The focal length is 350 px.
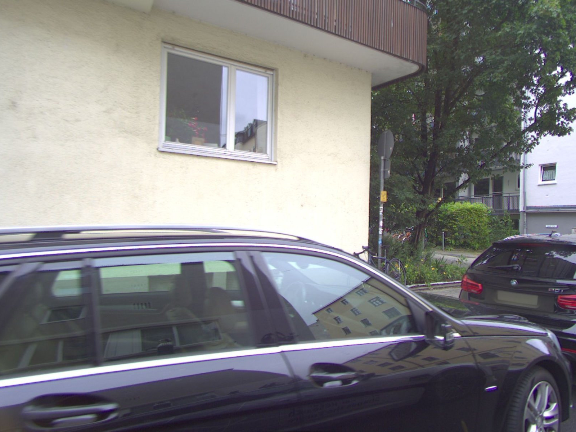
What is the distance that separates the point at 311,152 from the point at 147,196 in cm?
284

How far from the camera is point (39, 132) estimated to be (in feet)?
14.4

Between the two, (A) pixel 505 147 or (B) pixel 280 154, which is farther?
(A) pixel 505 147

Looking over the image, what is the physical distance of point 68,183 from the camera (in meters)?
4.56

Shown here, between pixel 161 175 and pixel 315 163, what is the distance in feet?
8.58

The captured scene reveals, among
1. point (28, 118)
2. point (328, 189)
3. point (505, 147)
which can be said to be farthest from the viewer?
point (505, 147)

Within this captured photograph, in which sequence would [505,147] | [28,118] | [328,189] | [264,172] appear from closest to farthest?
[28,118]
[264,172]
[328,189]
[505,147]

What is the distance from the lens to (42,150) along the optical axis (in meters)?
4.43

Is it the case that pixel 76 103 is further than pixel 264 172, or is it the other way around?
pixel 264 172

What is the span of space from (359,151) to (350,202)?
99 centimetres

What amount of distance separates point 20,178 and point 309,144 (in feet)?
13.6

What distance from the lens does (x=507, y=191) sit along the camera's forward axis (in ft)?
71.6

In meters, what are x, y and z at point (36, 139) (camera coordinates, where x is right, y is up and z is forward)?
(-3.04, 0.89, 4.38)

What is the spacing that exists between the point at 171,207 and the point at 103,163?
1.01 metres

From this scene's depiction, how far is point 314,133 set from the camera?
249 inches

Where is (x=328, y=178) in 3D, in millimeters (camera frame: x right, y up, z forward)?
(754, 663, 6492)

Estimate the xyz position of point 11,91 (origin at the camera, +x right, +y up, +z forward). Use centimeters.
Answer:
(-325, 141, 428)

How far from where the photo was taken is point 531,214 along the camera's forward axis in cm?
1881

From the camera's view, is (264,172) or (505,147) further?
(505,147)

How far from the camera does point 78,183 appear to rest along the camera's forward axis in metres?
4.62

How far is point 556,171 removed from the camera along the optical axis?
17.6 metres

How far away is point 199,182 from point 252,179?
0.86 metres

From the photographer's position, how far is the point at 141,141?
4936mm
